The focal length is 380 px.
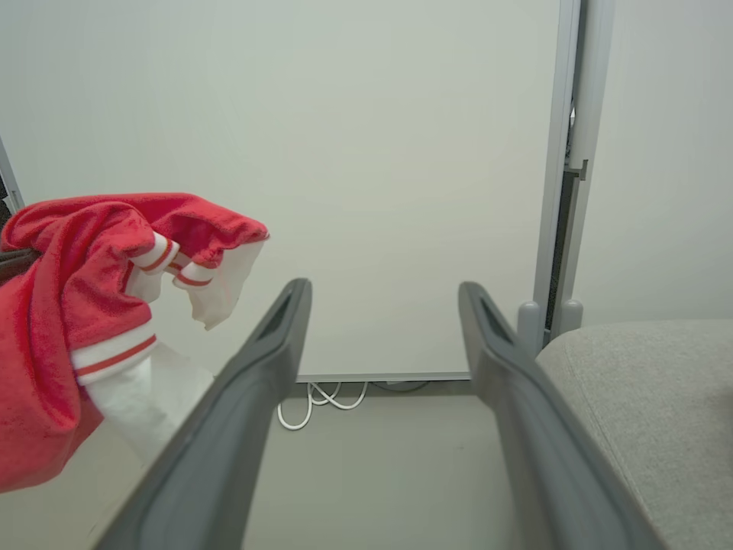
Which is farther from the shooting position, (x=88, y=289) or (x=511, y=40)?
(x=511, y=40)

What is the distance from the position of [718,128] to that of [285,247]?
76.1 cm

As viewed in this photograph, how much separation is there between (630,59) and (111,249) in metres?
0.700

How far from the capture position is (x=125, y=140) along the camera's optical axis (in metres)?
0.658

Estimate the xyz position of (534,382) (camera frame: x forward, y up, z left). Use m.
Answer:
(0.071, -0.021, -0.033)

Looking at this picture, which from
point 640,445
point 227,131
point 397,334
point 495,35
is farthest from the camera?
point 397,334

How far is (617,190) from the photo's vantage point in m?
0.606

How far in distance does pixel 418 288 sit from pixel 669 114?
0.502 m

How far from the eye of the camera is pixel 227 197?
68.0cm

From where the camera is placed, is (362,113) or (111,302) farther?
(362,113)

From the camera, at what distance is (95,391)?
0.169m

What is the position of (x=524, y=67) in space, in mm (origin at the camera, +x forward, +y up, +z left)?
(549, 317, -240)

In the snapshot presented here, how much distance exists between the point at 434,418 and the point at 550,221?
0.461 m

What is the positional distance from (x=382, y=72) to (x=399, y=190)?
0.186 meters

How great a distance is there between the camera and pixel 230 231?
19.3 centimetres

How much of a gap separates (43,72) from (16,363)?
72.6 centimetres

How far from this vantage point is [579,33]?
0.528m

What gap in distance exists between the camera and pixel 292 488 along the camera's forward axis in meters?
0.663

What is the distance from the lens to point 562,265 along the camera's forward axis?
0.673 metres

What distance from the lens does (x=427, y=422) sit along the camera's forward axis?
0.773 metres

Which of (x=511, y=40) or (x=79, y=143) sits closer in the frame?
(x=511, y=40)

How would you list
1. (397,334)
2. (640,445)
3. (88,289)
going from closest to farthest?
(88,289) < (640,445) < (397,334)

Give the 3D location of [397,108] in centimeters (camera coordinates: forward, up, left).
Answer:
(59.3, 26.6, -4.9)
